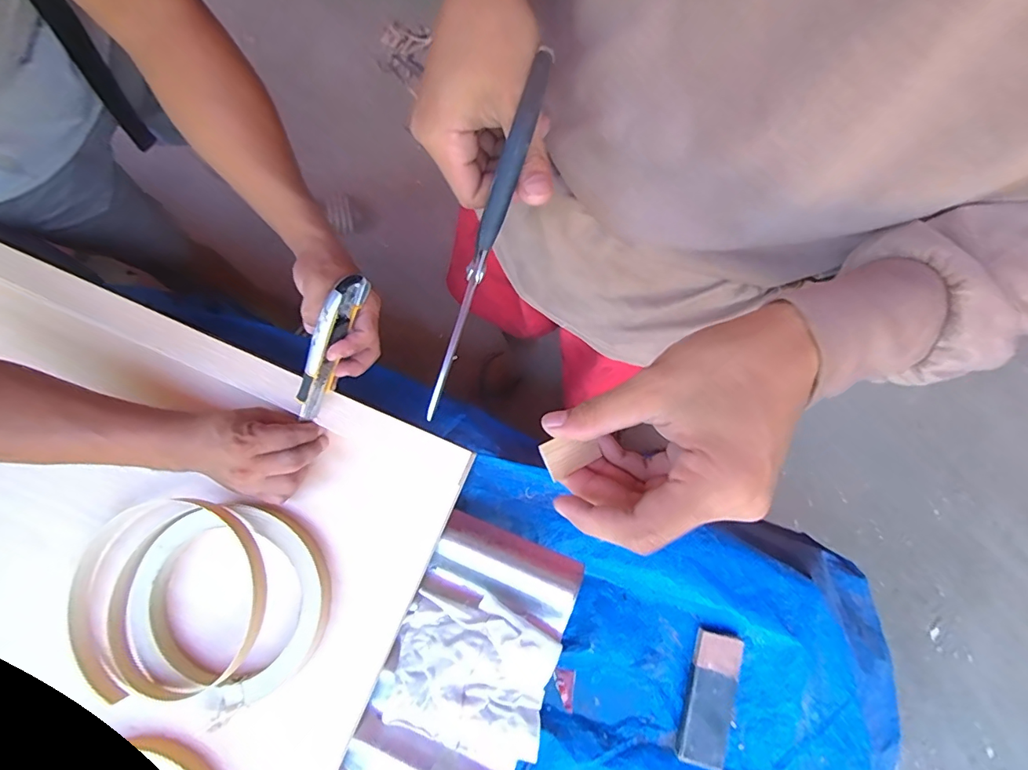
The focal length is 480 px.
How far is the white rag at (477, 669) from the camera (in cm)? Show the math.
Opposite edges: (380, 674), (539, 743)
Actual size across the line of sight ≈ 18.0 cm
Size in the image = √((539 − 380)² + (743 − 674)²) = 173 px
Distance from the camera = focal length × actual size ÷ size in the image = 480 × 18.0 ÷ 173 = 49.9 cm
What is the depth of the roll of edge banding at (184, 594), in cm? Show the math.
Opposite edges: (67, 612), (330, 611)
Actual size across the line of sight ≈ 27.0 cm
Size in the image = √((330 − 67)² + (612 − 611)²) = 263 px
Distance from the camera = focal length × actual size ÷ size in the image = 480 × 27.0 ÷ 263 = 49.3 cm
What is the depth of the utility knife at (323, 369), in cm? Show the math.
Opposite edges: (355, 274), (301, 421)
Actual size across the line of sight ≈ 15.5 cm
Size in the image = √((355 − 301)² + (421 − 274)²) = 157 px
Distance from the camera = focal length × actual size ÷ size in the image = 480 × 15.5 ÷ 157 = 47.4 cm
